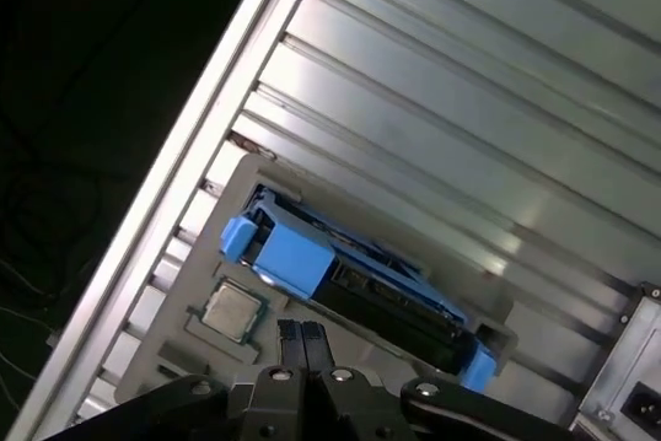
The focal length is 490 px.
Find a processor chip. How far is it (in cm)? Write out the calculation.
Pixel: (234, 308)
Endpoints: (209, 298), (254, 324)
Apparent size = sqrt((254 - 209)**2 + (324 - 298)**2) = 52 px
True size ~ 3.5 cm
Depth = focal length * true size / apparent size = 490 * 3.5 / 52 = 33.0 cm
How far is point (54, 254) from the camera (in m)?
1.201
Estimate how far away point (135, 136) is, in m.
1.183
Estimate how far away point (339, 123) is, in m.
0.348
